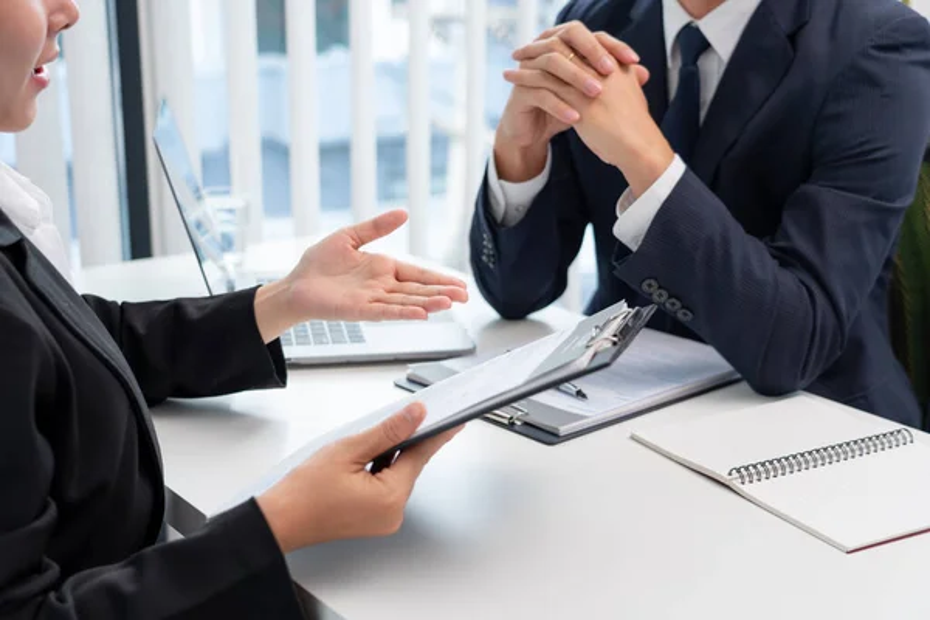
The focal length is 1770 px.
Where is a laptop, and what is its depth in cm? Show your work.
Location: (306, 332)
Edge pixels: (154, 140), (448, 357)
Size in pixels = sqrt((448 - 154)^2 + (357 - 140)^2) = 365 px
True size: about 36.2 cm
Distance = focal length * true size / size in pixels = 1770 * 36.2 / 365 = 175.5 cm
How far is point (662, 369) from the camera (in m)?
1.647
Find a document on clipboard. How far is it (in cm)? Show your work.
Location: (521, 374)
Edge pixels: (372, 467), (654, 309)
Size in pixels = sqrt((654 - 372)^2 + (467 - 309)^2) = 323 px
True size: about 24.3 cm
Distance = focal length * true size / size in pixels = 1770 * 24.3 / 323 = 133.2 cm
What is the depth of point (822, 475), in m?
1.416
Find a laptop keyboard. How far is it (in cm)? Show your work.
Location: (323, 334)
Edge pixels: (281, 337), (363, 332)
Size in pixels = sqrt((363 - 281)^2 + (337 - 332)^2) = 82 px
True size: about 8.2 cm
Distance = focal length * true size / size in pixels = 1770 * 8.2 / 82 = 177.0 cm
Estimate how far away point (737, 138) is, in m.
1.738
